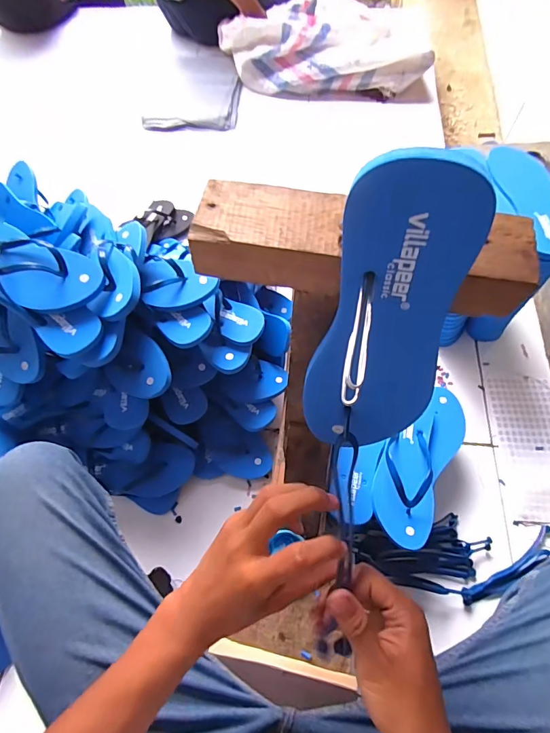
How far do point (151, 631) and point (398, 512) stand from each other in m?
0.41

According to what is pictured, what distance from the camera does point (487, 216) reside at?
0.653ft

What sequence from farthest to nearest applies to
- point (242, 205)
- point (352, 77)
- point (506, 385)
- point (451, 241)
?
point (352, 77) → point (506, 385) → point (242, 205) → point (451, 241)

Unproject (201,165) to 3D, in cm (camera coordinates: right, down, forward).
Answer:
(-20.3, -55.4, 112.9)

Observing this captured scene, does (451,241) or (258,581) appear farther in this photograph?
(258,581)

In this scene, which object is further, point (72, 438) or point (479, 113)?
point (479, 113)

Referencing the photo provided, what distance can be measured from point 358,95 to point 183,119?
51.8 centimetres

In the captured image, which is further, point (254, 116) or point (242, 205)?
point (254, 116)

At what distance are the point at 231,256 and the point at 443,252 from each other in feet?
0.42

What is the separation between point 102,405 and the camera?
655mm

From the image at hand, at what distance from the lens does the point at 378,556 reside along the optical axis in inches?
26.41

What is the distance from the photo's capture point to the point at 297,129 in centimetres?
118.6

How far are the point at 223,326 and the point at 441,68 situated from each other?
4.829 ft

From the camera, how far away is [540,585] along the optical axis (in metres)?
0.42

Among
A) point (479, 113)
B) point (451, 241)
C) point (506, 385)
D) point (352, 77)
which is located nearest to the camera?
point (451, 241)

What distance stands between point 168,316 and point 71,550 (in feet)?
1.15

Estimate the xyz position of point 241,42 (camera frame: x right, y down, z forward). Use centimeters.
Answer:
(-9.8, -95.0, 119.8)

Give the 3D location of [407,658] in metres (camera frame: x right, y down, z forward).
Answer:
(0.093, 0.204, 0.286)

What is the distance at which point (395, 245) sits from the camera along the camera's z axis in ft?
0.72

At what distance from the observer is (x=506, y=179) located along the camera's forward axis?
67.6 centimetres

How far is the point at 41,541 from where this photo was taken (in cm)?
39.0

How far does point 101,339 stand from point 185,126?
2.966 feet

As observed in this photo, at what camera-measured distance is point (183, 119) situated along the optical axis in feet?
3.89
